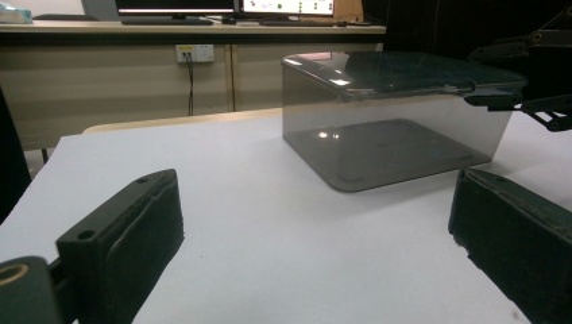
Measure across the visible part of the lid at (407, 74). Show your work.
Actual span ≈ 22.1 cm
Opposite edges: (304, 74), (516, 74)
Span in pixels = 516 − 304 = 212 px
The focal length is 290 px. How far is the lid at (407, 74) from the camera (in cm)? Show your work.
Depth = focal length × actual span ÷ span in pixels = 290 × 22.1 ÷ 212 = 30.2 cm
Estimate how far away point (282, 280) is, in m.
0.194
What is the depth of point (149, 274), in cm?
7.3
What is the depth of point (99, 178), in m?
0.295
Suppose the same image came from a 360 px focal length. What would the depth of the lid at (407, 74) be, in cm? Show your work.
Depth = focal length × actual span ÷ span in pixels = 360 × 22.1 ÷ 212 = 37.5 cm
